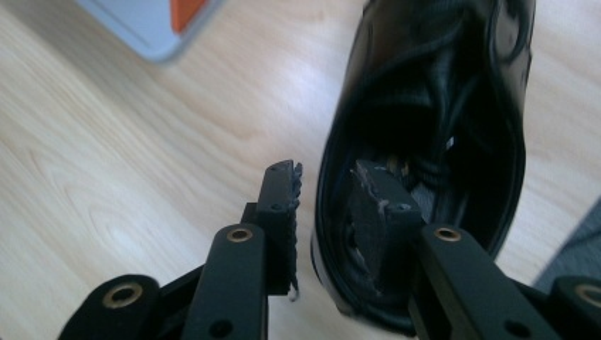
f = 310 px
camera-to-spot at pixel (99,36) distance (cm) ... 25.5
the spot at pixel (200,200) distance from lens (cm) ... 22.6
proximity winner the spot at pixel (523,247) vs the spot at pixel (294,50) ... spot at pixel (523,247)
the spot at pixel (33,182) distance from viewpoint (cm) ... 25.2
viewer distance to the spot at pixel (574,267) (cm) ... 18.1
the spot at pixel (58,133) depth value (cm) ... 25.2
